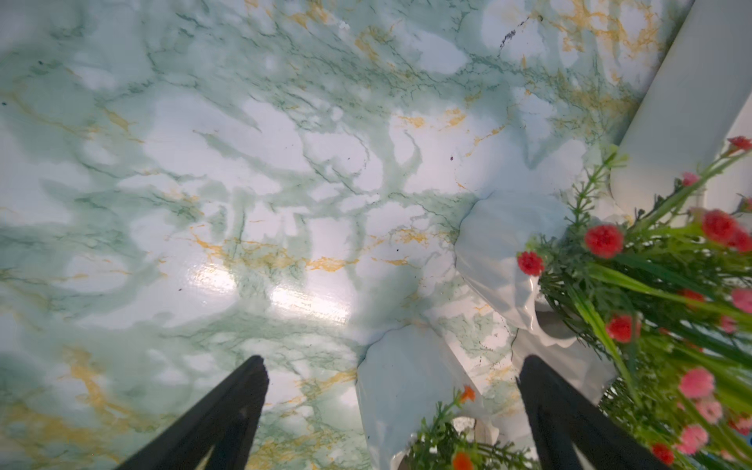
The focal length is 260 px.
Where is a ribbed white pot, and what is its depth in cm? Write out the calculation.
Pixel: (411, 373)
Edges: (359, 409), (470, 379)
Size in the image = √((470 − 359)² + (409 − 379)²) = 115 px
Real size ≈ 8.4 cm
Distance = focal length × real size / size in the image = 260 × 8.4 / 115 = 19.0 cm
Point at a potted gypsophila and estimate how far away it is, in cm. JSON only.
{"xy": [646, 282], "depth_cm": 11.4}
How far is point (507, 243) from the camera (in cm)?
17.6
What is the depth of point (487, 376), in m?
0.28
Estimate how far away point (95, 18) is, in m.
0.13
